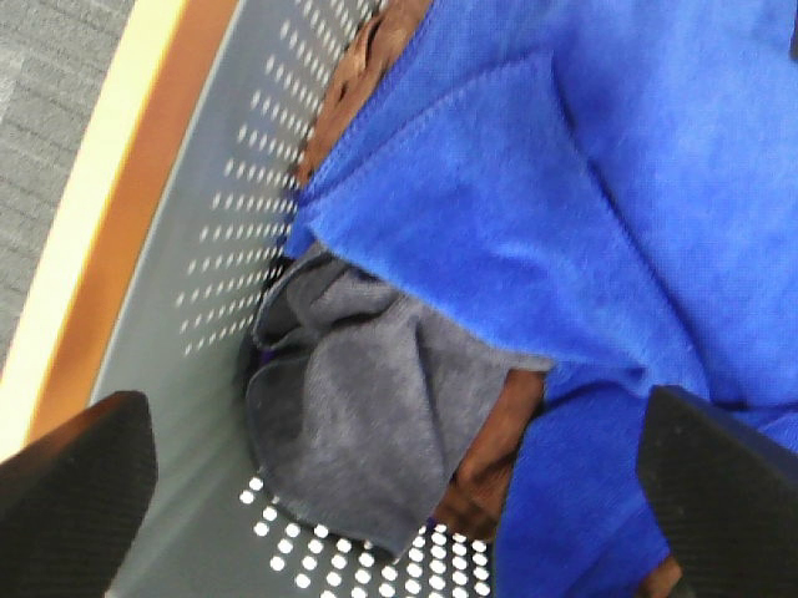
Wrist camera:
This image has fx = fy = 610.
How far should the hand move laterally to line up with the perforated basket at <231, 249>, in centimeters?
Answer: 5.4 centimeters left or so.
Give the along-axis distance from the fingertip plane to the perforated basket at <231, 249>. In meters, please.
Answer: About 0.096 meters, forward only.
